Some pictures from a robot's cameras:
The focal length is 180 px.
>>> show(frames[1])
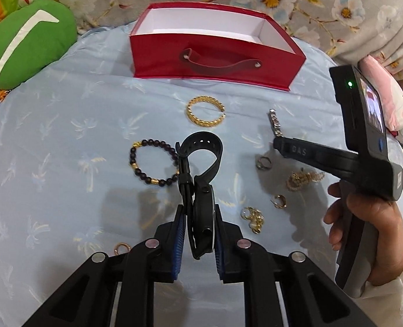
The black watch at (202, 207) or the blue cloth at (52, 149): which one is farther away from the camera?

Looks like the blue cloth.

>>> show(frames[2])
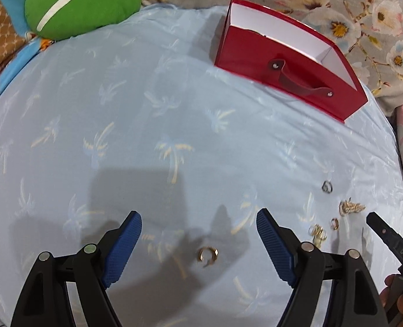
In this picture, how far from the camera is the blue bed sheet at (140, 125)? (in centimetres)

That's 19.9 cm.

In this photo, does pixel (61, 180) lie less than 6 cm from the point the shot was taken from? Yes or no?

No

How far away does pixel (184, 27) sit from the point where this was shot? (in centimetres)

Roughly 33.4 cm.

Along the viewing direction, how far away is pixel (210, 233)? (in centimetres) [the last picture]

Around 16.0 cm.

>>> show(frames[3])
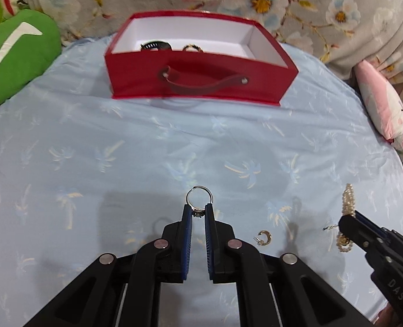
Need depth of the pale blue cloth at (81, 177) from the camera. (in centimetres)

Maybe 19.0 cm.

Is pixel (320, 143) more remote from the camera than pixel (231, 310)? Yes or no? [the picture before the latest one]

Yes

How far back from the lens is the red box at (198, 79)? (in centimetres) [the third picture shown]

26.6 cm from the camera.

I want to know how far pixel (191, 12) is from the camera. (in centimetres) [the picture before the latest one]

It's 34.6 cm away.

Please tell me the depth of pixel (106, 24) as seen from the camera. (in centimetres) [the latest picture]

Roughly 36.5 cm from the viewpoint.

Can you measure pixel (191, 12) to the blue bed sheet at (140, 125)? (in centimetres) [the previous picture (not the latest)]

Just about 38.5 cm.

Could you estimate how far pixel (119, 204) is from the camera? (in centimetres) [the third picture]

Approximately 18.4 cm.

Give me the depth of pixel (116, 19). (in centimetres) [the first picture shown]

38.9 cm, roughly.

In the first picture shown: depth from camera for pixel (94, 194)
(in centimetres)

Around 17.7 cm.

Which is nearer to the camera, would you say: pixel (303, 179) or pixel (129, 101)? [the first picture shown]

Going with pixel (303, 179).

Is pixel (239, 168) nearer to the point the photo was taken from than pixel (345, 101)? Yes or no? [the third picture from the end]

No

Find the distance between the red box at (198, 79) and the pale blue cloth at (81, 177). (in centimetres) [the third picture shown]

I get 22.6 cm.

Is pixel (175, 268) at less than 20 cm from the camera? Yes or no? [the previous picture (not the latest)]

Yes

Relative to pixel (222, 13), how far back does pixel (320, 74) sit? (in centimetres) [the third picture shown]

Roughly 6.8 cm.

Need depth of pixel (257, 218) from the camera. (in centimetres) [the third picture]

20.0 cm, roughly.

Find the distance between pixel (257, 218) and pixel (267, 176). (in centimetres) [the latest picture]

The distance is about 6.4 cm.

